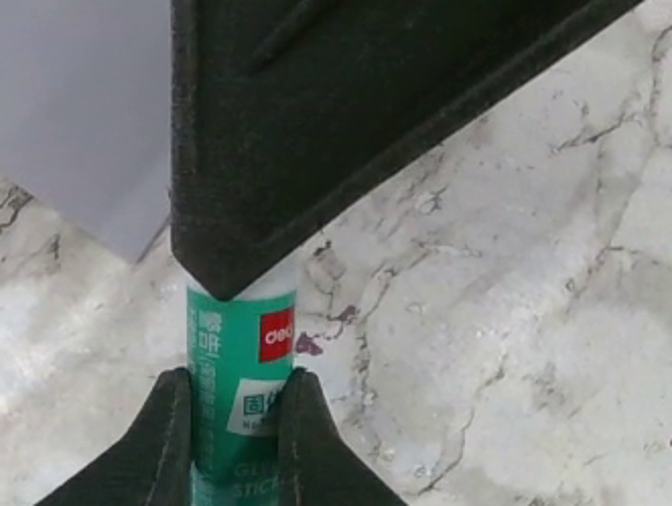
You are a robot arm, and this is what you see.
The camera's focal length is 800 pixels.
Operator: Depth reading at the point at [303, 344]? Use inches.
Robot: 10.2 inches
Operator: Depth reading at the point at [90, 129]? Use inches.
Robot: 9.8 inches
Operator: Depth reading at the point at [135, 208]? Use inches.
Robot: 9.8 inches
Operator: Depth reading at the point at [603, 131]? Use inches.
Robot: 11.2 inches
